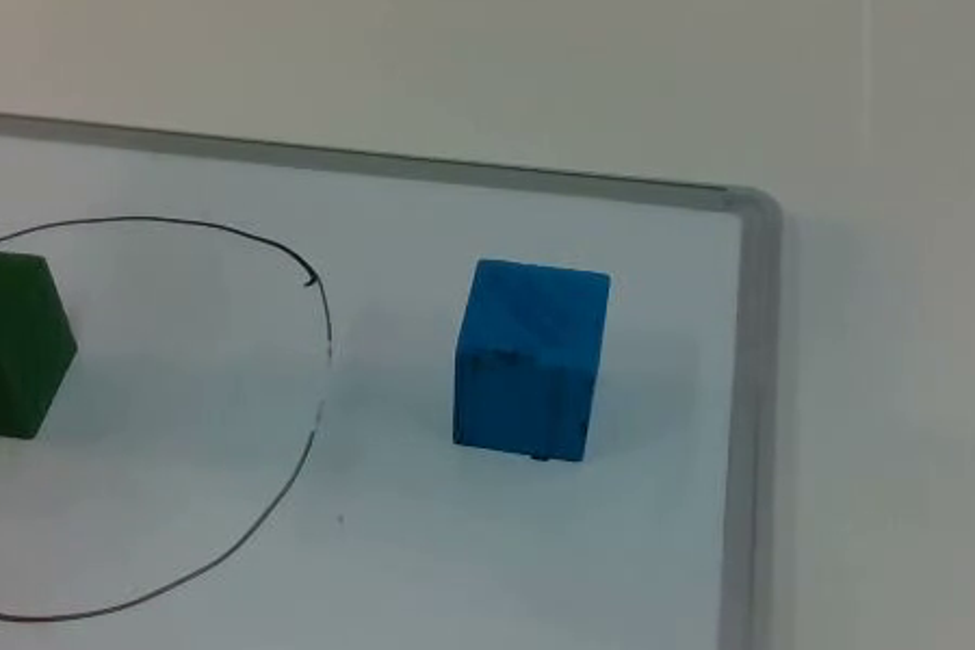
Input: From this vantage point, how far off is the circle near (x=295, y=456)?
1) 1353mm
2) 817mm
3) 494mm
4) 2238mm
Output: 3
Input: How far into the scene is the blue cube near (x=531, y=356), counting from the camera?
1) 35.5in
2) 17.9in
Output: 2
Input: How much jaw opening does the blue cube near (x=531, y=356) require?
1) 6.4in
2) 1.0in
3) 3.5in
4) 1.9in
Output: 4
